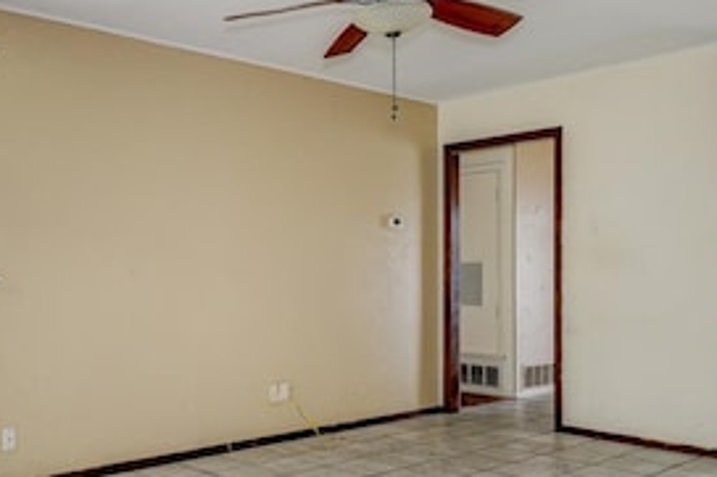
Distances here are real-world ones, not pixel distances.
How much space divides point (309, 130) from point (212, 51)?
3.41 ft

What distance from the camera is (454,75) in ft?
19.6

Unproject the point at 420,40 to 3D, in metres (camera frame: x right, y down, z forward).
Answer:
(0.33, -1.24, 5.06)

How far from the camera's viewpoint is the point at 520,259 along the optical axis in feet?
25.9

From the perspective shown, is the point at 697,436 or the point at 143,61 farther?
the point at 697,436

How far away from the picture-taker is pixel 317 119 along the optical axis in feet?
19.1

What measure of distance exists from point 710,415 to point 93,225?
4.20 m

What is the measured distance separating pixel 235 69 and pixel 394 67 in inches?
45.4

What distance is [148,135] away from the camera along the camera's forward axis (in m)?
4.64

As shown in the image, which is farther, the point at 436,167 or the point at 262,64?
the point at 436,167

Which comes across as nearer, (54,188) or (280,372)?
(54,188)

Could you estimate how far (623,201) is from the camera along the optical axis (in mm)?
5935

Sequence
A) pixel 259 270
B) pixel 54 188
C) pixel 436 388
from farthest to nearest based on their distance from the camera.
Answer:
pixel 436 388 → pixel 259 270 → pixel 54 188

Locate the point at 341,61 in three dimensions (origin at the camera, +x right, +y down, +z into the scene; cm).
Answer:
(-17, -122, 544)

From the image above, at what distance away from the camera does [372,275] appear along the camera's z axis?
6.20 metres

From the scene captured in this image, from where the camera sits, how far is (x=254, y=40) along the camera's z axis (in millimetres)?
4868

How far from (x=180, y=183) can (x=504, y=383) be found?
431 cm

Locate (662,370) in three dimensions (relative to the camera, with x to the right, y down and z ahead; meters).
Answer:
(2.00, 0.93, 5.72)

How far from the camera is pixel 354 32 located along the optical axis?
3783 millimetres

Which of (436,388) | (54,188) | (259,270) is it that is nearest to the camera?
(54,188)

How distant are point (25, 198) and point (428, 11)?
2.32 meters

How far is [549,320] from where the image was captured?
8330 millimetres

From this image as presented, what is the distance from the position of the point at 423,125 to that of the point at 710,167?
84.9 inches
